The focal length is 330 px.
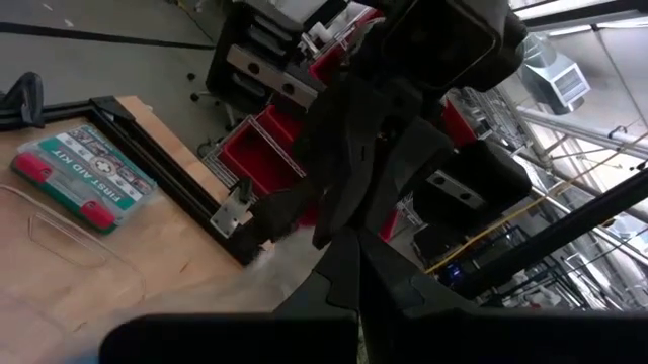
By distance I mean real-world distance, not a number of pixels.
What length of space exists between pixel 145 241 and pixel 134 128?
24.3 cm

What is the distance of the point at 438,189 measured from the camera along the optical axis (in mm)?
209

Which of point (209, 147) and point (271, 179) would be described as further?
point (209, 147)

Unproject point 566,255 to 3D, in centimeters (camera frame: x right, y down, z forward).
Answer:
(351.6, 103.0, 474.2)

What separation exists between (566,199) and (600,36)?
2160 mm

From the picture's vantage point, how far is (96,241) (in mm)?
436

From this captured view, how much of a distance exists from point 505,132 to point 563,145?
0.75m

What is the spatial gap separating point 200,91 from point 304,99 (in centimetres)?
314.7

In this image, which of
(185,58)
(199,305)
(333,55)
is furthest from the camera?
(185,58)

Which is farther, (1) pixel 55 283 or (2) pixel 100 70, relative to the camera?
(2) pixel 100 70

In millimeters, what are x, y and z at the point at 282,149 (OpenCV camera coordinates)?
(-251, -210, 1920)

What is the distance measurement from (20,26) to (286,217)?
2.06 metres

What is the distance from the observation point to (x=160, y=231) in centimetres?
53.8

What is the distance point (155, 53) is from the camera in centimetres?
278.7

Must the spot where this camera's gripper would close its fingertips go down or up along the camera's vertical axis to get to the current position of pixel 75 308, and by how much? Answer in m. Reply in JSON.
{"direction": "down", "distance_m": 0.121}

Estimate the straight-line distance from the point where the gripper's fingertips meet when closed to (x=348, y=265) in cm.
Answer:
3.5

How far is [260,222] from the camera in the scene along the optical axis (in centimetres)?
63.4

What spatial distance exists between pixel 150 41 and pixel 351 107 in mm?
3336

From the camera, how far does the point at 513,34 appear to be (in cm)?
17.8

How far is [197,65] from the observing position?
3.40 metres

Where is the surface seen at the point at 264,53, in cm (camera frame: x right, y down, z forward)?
(-3.2, -7.0, 17.2)

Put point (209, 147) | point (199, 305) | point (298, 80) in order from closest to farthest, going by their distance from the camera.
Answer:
point (298, 80) → point (199, 305) → point (209, 147)

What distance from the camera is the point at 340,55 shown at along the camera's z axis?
1.82m

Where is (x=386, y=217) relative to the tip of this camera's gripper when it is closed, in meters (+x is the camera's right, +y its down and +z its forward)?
(0.019, -0.003, 0.047)

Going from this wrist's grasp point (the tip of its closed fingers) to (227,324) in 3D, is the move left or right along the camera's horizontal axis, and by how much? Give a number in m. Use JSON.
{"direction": "left", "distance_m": 0.021}

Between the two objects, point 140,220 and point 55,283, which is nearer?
point 55,283

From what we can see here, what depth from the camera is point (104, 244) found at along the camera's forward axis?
1.455 ft
